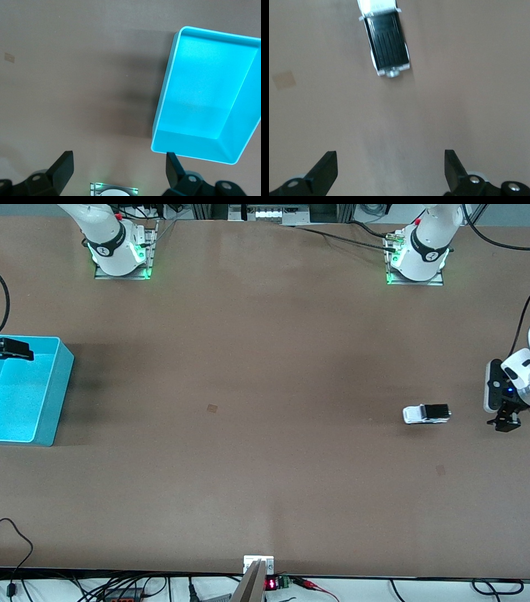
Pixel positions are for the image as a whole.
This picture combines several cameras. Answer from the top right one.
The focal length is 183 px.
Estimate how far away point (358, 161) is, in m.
0.298
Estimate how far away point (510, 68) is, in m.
0.306
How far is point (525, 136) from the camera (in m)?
0.324
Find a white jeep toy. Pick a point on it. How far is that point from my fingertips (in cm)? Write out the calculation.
Where the fingertips would meet: at (391, 154), depth ≈ 16.4 cm
White jeep toy: at (382, 50), depth ≈ 24.9 cm
Ahead = object depth - fingertip depth = 24.9 - 16.4 = 8.5 cm
Right of the fingertips ≈ -1.8 cm
Down from the fingertips ≈ -11.0 cm
Distance = sqrt(ahead^2 + right^2 + down^2) = sqrt(8.5^2 + (-1.8)^2 + (-11.0)^2) = 14.0 cm
